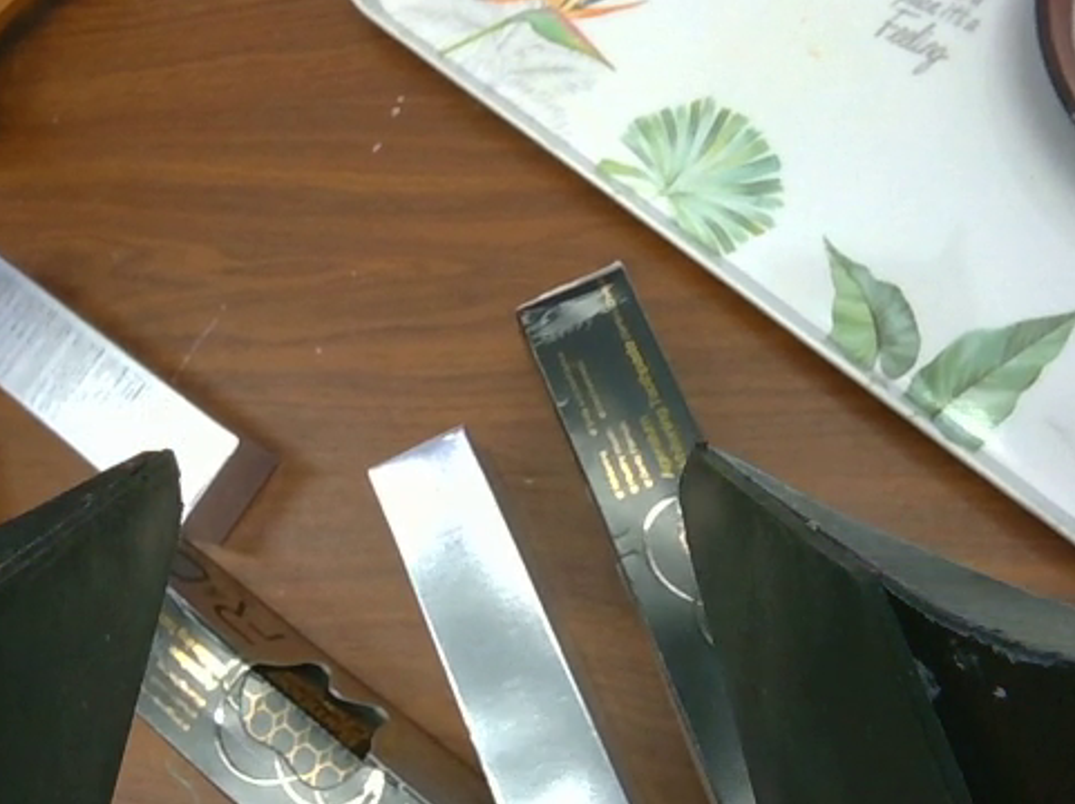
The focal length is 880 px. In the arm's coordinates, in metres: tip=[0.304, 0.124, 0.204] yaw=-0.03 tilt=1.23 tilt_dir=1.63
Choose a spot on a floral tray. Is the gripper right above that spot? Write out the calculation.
Floral tray: pixel (758, 23)
Where the gripper would land: (562, 578)
Offset right in the image ≈ 0.093 m
Offset up in the image ≈ 0.221 m
Image right, in the arm's axes = (cos(yaw), sin(yaw)) = (cos(-0.03), sin(-0.03)) = (1.000, -0.030)
Image up, in the arm's axes = (-sin(yaw), cos(yaw)) = (0.030, 1.000)
Move = offset right × image right + offset up × image up = 0.093 × (1.000, -0.030) + 0.221 × (0.030, 1.000) = (0.100, 0.218) m
Goal = tip + move = (0.304, 0.124) + (0.100, 0.218) = (0.404, 0.342) m
Length of the move = √(0.100² + 0.218²) = 0.240 m
Lined up (within 0.02 m)? 0.240 ≥ 0.02, so no
